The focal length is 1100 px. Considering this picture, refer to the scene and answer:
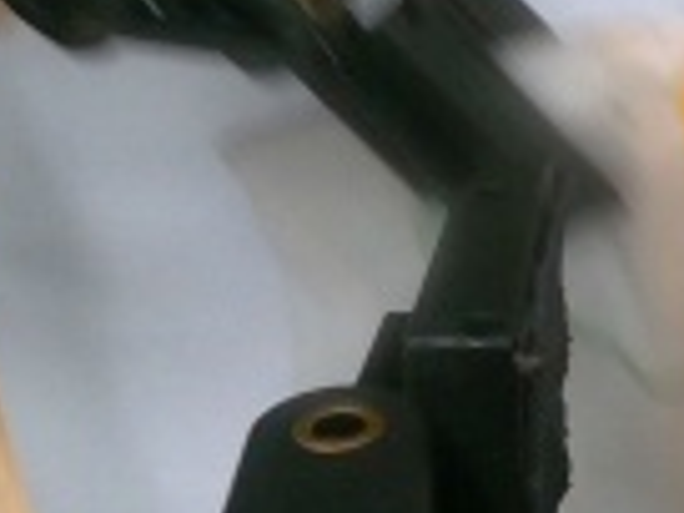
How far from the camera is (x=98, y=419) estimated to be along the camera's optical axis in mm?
258

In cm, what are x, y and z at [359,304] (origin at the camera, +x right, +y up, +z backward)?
(0.5, -1.1, -26.8)

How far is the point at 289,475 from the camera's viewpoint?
2.68 inches

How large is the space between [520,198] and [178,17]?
0.055 meters

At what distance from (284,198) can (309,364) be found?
0.152ft

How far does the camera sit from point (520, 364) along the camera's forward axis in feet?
0.236

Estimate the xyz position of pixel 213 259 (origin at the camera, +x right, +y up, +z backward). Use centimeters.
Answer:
(-2.9, 0.0, -27.7)

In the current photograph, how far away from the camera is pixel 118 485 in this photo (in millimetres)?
250

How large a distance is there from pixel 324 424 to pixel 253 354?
7.50 inches

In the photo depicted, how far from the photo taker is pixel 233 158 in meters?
0.292

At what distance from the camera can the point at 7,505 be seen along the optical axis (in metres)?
0.251

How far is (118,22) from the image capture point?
0.127m

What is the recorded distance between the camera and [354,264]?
0.274 meters

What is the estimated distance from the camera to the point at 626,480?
240 millimetres

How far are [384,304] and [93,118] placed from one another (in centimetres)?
9.3

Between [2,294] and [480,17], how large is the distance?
0.169m

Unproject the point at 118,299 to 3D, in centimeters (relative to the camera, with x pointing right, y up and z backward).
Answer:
(-5.0, -1.0, -27.3)

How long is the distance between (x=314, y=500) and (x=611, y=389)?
0.195 m
